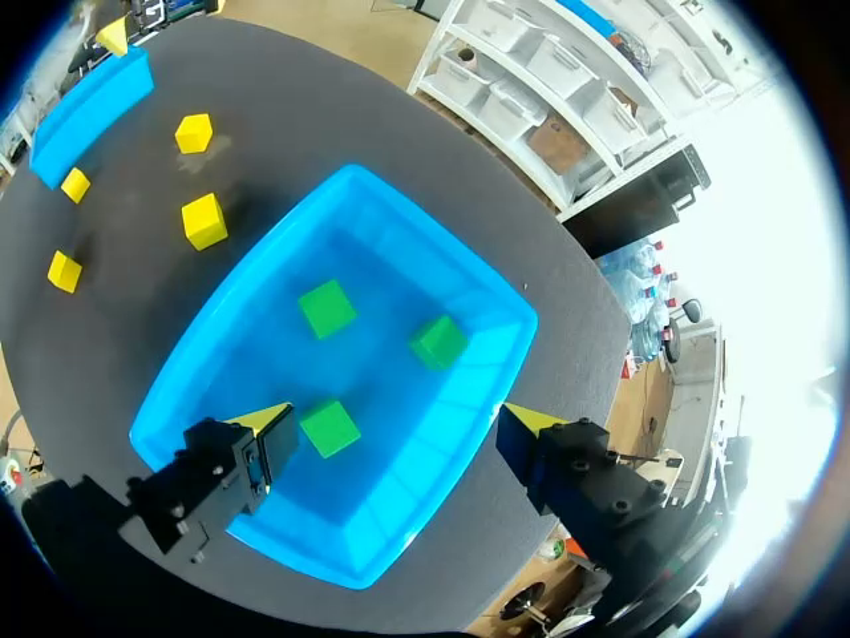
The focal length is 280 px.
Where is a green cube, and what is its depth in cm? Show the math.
Pixel: (326, 306)
Edges: (316, 287), (338, 328)
Size in pixels = sqrt((338 - 316)**2 + (328 - 287)**2) = 47 px
Actual size ~ 3.0 cm
Distance = focal length * actual size / size in pixels = 280 * 3.0 / 47 = 17.9 cm
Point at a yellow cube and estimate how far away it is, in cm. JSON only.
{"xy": [205, 226], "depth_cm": 16.2}
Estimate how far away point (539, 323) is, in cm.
26.9
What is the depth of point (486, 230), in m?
0.271
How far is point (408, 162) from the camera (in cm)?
26.0
